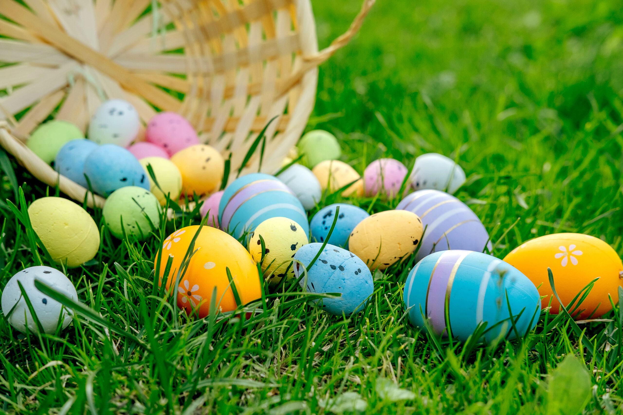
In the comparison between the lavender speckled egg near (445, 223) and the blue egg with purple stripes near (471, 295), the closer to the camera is the blue egg with purple stripes.
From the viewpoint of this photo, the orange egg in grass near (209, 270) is 28.9cm away.
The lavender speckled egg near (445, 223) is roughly 3.7cm across.
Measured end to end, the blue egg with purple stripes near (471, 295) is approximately 5.8cm.
